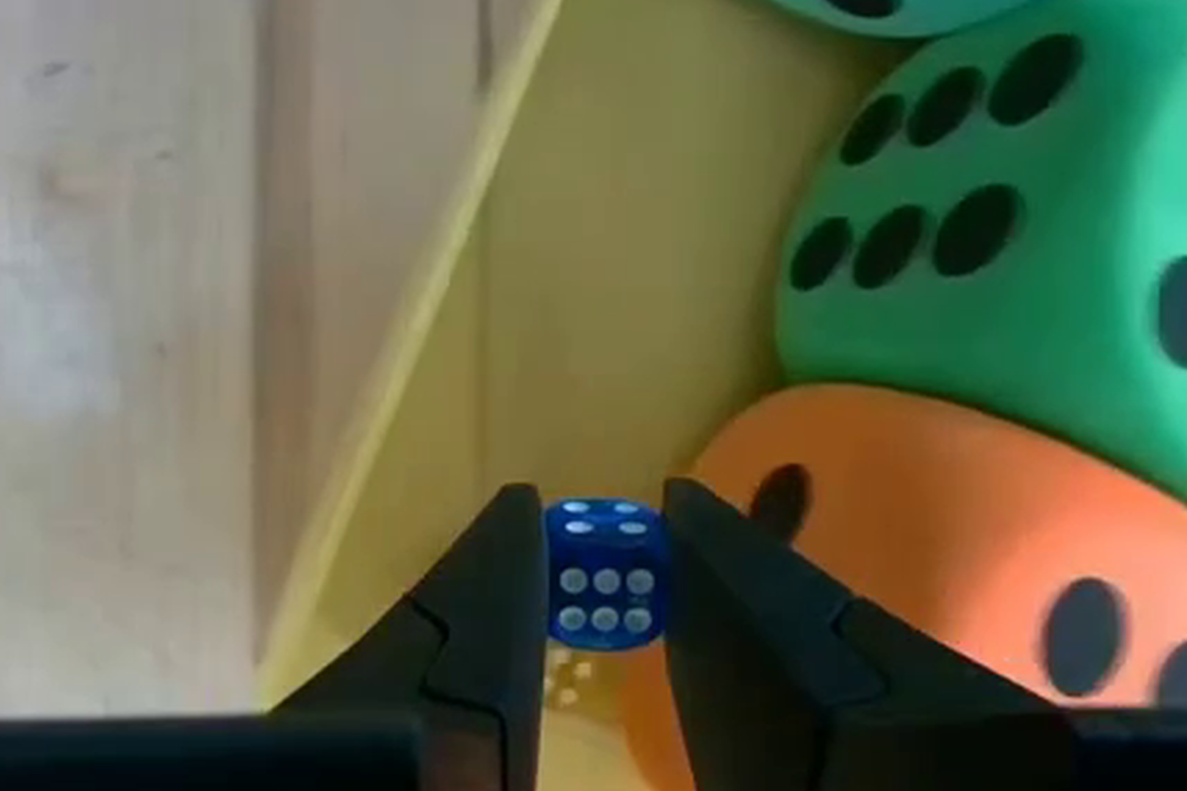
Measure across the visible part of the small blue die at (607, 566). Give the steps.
Real size ≈ 1.7 cm
Edges: (607, 500), (607, 650)
Size in the image = 650 − 500 = 150 px
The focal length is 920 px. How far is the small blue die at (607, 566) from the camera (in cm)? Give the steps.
Depth = focal length × real size ÷ size in the image = 920 × 1.7 ÷ 150 = 10.4 cm
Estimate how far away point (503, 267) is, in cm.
18.8
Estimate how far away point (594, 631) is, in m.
0.10
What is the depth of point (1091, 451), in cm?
14.4
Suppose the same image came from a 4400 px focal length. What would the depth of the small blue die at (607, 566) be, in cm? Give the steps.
Depth = focal length × real size ÷ size in the image = 4400 × 1.7 ÷ 150 = 49.9 cm
